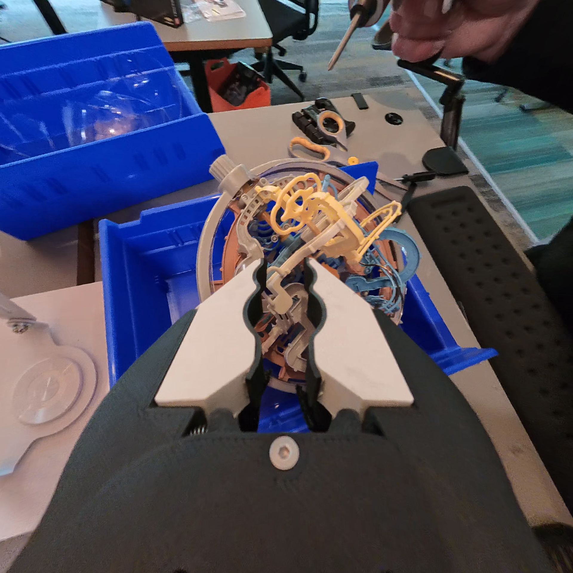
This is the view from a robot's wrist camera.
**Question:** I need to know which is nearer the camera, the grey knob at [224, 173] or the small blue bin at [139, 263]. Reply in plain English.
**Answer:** The grey knob.

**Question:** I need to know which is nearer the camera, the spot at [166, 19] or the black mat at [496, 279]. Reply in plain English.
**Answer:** The black mat at [496, 279].

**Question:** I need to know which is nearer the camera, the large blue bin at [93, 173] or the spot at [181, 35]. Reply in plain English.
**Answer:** The large blue bin at [93, 173].

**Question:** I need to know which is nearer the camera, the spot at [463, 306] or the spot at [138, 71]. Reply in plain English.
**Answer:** The spot at [463, 306].

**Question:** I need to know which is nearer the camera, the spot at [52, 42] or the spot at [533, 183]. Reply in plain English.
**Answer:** The spot at [52, 42].

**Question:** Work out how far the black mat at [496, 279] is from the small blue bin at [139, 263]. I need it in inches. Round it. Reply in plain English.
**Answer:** Approximately 17 inches.

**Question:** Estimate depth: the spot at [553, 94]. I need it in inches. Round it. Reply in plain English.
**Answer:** The camera is 11 inches from the spot at [553, 94].

